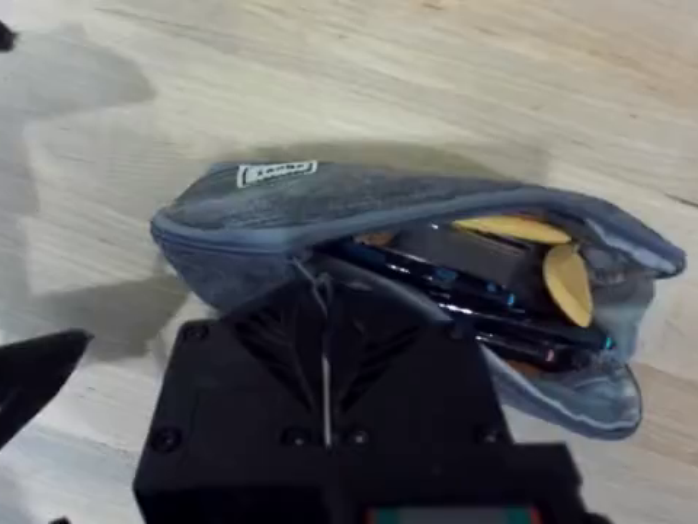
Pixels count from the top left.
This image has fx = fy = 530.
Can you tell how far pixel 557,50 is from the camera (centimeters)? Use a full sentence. The distance between the lens and pixel 557,50 is 28.4 cm.
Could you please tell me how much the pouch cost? Sorry, the photo can't show that.
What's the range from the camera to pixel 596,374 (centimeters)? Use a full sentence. From the lens, pixel 596,374 is about 26.2 cm away.
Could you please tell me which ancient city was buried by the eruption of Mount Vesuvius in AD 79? The Roman city of Pompeii was buried by that eruption, as was nearby Herculaneum.
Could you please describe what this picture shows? An open grey-blue zippered pouch holding several dark pens and other small items lies on a pale wooden surface, with black gripper parts in the foreground.
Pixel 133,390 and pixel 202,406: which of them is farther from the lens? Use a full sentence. For pixel 133,390 versus pixel 202,406, the deeper object is pixel 133,390.
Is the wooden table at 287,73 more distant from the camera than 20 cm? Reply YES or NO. YES
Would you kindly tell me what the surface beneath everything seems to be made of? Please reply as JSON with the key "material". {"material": "wood"}
